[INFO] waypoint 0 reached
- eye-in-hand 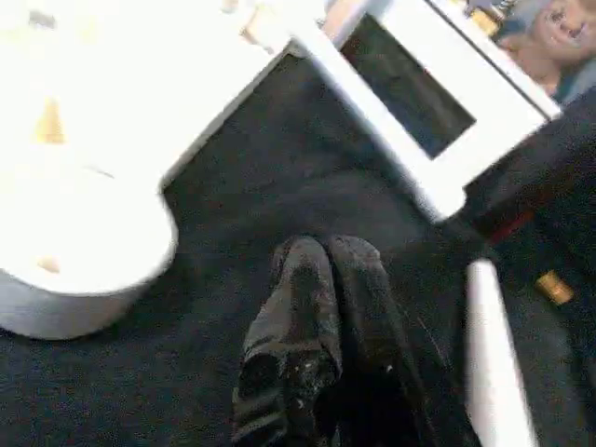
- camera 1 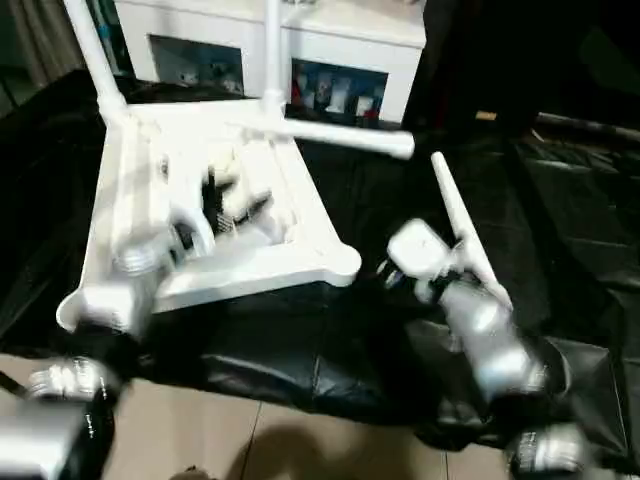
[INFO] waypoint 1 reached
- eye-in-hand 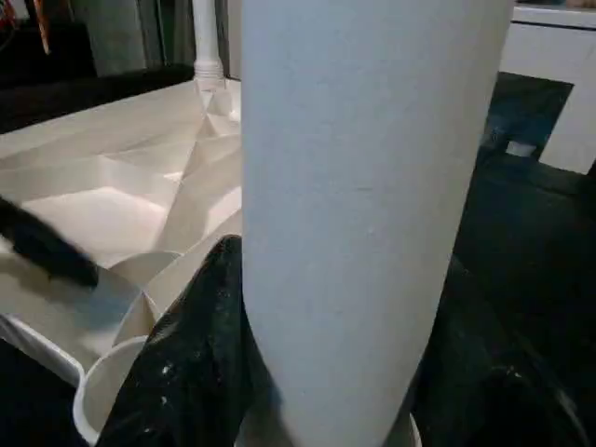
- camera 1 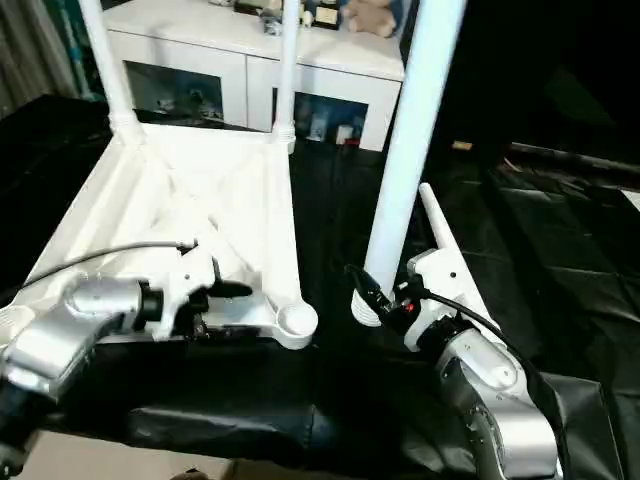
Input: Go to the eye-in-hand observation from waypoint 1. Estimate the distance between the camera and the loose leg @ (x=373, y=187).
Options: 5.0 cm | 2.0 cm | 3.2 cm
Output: 5.0 cm
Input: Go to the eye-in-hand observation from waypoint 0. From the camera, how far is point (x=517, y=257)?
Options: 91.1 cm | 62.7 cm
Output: 62.7 cm
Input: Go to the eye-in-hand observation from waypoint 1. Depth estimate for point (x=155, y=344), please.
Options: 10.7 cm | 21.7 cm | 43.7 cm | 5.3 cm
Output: 5.3 cm
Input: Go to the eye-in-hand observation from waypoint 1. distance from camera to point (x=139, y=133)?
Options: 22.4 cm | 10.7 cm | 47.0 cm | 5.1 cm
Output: 47.0 cm
